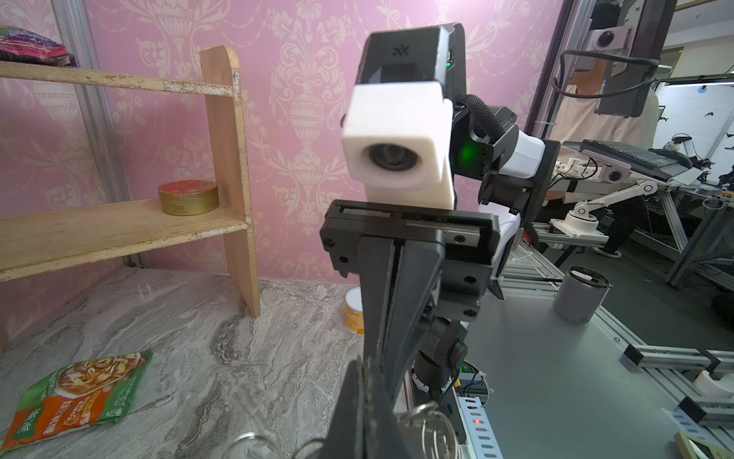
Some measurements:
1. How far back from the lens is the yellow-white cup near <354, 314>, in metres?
0.541
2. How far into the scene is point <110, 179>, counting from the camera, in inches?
24.6
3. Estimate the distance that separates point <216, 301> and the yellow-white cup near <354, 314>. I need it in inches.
12.9
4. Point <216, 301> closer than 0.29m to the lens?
Nope.
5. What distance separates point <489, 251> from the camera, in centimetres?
14.5
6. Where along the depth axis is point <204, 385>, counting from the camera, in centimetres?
42.8
